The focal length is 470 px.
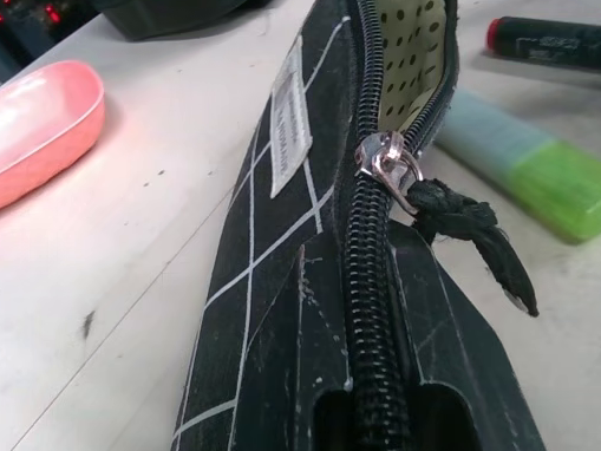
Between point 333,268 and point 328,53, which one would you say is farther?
point 328,53

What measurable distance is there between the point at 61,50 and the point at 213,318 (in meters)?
0.49

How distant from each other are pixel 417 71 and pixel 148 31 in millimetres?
379

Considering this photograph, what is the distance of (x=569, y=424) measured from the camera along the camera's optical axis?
0.390 feet

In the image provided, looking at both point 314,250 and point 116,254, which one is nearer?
point 314,250

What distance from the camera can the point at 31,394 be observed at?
19.4 cm

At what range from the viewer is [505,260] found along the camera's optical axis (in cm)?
8.0

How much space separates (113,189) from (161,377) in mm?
145

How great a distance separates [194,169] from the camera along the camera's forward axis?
26.6 cm

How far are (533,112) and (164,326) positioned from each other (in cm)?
18.2

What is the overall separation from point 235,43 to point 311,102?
0.862 ft

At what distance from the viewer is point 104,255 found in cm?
24.1

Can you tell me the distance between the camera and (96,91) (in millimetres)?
337

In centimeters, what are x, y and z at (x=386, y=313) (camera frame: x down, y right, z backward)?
(1.3, 1.2, -6.7)

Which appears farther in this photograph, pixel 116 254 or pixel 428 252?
pixel 116 254

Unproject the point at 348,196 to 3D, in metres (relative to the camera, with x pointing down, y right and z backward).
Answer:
(-0.005, 0.009, -0.084)

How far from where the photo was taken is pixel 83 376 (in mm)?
192

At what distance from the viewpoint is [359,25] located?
0.384ft

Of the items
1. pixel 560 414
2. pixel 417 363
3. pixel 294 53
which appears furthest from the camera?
pixel 294 53

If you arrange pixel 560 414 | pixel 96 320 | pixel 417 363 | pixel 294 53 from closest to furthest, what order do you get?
pixel 417 363 < pixel 560 414 < pixel 294 53 < pixel 96 320

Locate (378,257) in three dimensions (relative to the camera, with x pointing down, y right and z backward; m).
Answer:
(0.005, 0.012, -0.073)

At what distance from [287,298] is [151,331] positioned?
0.14 metres

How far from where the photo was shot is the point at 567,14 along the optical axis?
235 millimetres
